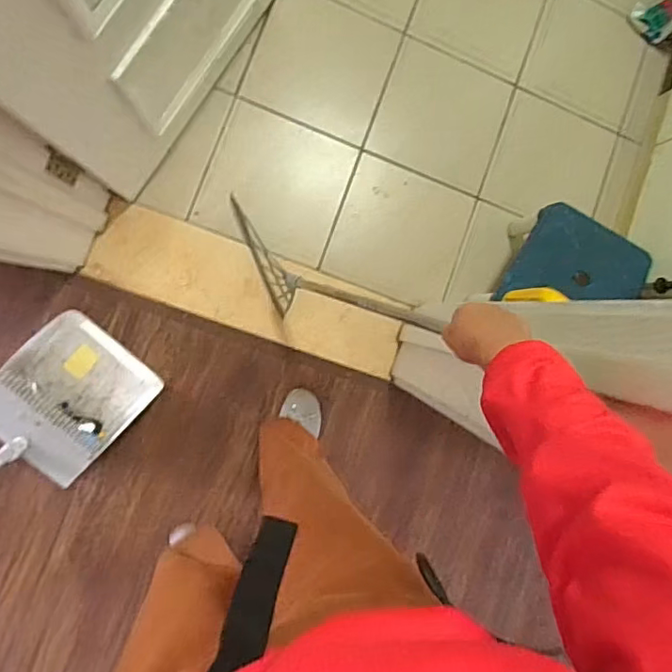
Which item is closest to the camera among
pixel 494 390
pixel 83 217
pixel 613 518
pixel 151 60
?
pixel 613 518

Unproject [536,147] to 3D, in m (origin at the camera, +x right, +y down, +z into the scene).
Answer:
(0.482, -0.452, 1.237)

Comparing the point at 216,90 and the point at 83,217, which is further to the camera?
the point at 216,90

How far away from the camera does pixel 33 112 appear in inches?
28.29

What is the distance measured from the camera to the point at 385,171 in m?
1.204

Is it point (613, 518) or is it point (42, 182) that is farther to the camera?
point (42, 182)

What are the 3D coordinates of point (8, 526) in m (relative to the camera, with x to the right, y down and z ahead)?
(-0.647, 0.375, 1.177)

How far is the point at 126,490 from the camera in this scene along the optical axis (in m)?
1.175

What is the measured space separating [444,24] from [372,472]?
3.474 feet

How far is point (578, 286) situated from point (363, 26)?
0.757 metres

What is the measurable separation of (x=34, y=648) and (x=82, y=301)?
69.3 centimetres

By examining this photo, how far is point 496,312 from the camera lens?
1.757 feet

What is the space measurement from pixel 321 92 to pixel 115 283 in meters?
0.608

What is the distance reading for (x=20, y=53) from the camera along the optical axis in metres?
0.616

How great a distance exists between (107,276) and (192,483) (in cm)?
46.5

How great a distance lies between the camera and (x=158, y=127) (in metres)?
0.990

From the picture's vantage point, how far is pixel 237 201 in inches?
46.85

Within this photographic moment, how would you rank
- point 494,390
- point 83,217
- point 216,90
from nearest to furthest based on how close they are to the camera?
1. point 494,390
2. point 83,217
3. point 216,90

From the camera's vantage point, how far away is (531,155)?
123.9cm

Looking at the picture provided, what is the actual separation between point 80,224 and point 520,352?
905 millimetres

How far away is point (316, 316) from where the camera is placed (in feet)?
3.884

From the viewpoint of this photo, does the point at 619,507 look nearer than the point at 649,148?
Yes

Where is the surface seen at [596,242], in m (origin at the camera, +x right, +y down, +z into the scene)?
(0.517, -0.186, 1.029)
